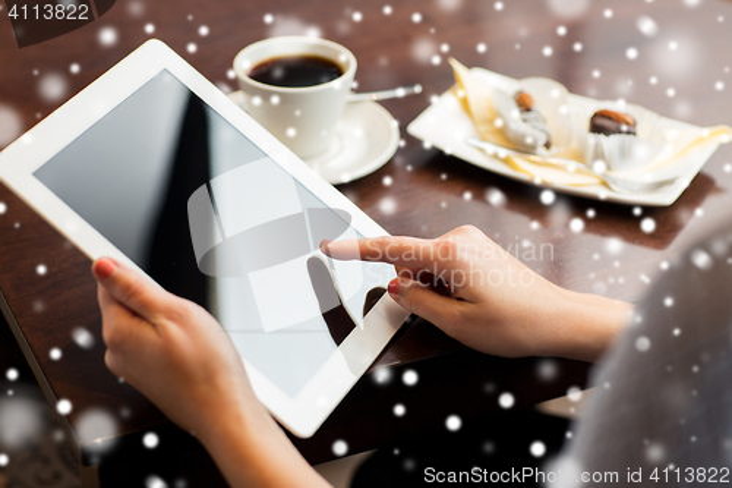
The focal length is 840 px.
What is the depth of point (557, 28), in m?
0.749
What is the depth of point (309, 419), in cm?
45.2
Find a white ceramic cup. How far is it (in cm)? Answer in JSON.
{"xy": [297, 103], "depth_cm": 57.6}
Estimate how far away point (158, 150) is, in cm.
50.1
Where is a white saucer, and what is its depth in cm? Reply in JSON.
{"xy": [355, 142], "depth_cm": 63.1}
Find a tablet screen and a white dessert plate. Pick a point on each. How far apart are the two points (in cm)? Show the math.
Tablet screen: at (218, 226), depth ≈ 49.9 cm
White dessert plate: at (460, 126), depth ≈ 63.1 cm
Difference in the image plane ≈ 17.6 cm
Depth difference = 63.1 − 49.9 = 13.2 cm
Total distance = √(difference in the image plane² + depth difference²) = √(17.6² + 13.2²) = 22.0 cm
